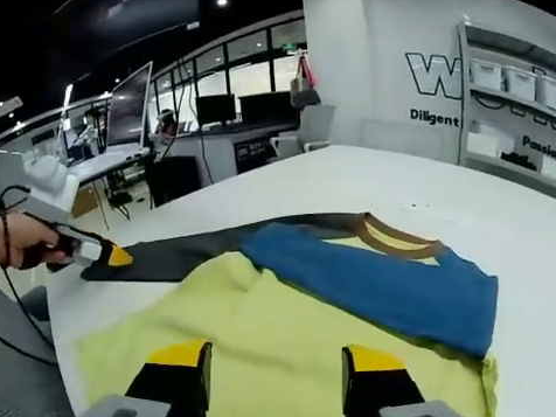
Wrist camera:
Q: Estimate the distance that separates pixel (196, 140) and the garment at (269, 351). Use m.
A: 2.419 metres
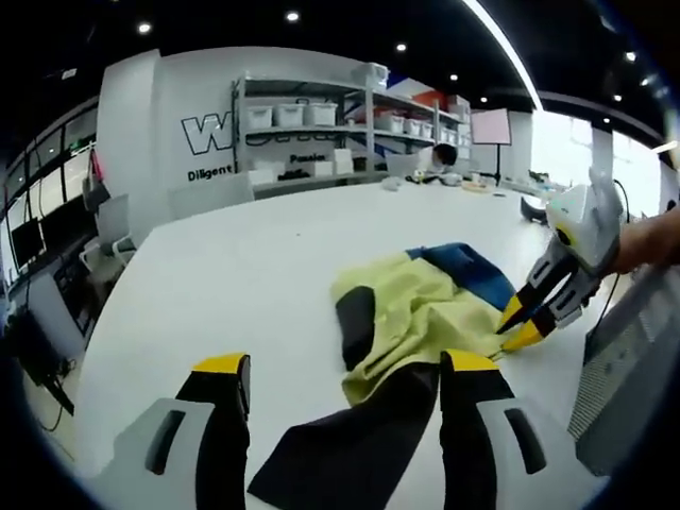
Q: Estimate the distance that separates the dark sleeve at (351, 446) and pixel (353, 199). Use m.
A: 0.861 metres
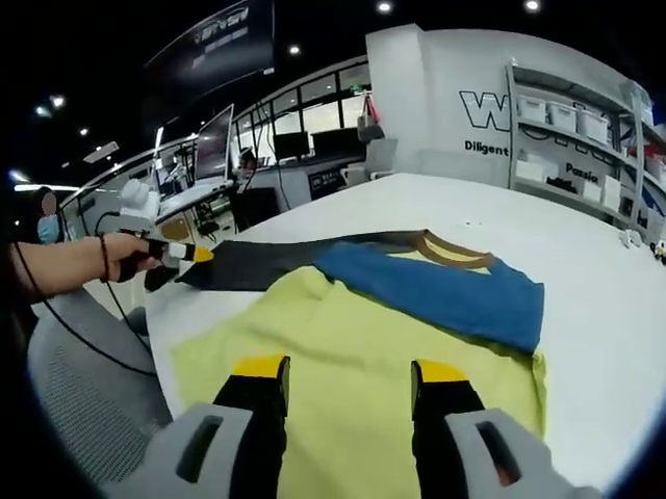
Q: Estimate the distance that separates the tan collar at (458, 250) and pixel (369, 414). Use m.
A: 0.293 metres
